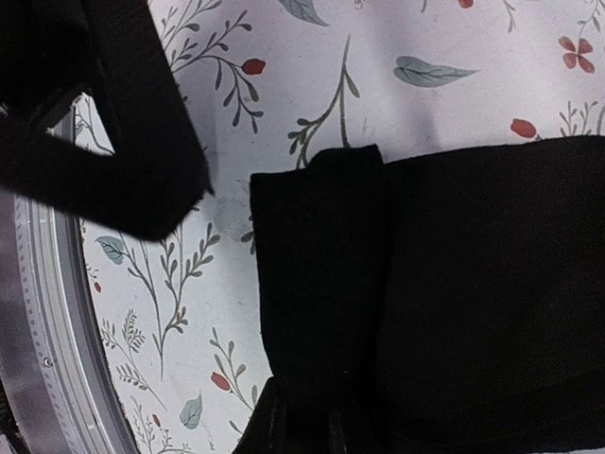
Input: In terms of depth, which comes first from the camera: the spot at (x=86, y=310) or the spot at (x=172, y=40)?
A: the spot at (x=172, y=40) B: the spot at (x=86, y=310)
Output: A
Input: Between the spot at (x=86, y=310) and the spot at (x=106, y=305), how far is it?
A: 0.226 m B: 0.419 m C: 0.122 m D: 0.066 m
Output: D
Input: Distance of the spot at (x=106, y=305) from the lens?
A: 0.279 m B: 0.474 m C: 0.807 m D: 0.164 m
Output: D
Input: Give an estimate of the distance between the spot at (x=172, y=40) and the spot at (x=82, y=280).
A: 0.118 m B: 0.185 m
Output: B
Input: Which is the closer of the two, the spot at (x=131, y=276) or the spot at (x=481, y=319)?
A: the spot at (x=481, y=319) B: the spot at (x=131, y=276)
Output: A
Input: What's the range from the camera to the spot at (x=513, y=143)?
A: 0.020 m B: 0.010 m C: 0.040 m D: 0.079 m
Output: D
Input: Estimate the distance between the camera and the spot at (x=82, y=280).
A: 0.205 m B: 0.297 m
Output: A
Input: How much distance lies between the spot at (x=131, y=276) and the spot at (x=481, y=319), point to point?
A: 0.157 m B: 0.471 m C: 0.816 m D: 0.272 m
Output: A
